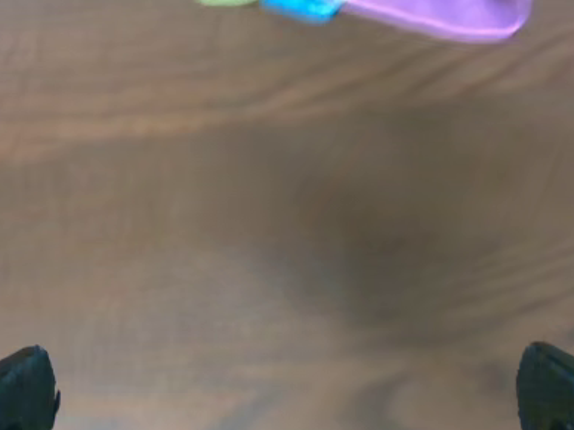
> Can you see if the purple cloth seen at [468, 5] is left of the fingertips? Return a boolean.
false
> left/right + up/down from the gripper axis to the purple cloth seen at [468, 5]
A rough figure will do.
14 cm to the right, 6 cm up
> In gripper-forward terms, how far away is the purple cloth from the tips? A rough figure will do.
roughly 32 cm
